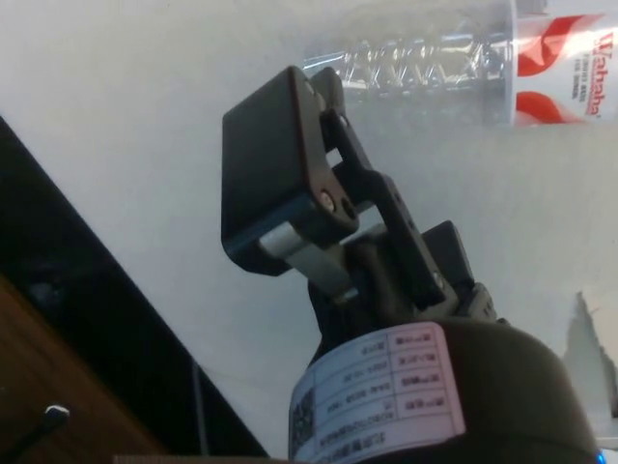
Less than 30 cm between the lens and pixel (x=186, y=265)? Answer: No
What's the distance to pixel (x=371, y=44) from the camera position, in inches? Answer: Approx. 13.8 in
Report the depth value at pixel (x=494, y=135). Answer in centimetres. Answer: Approx. 37.3 cm
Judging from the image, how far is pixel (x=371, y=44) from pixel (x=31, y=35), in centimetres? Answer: Approx. 22.8 cm
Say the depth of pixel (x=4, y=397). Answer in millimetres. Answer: Approx. 830 mm
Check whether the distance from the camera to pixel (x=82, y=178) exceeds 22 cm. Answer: Yes
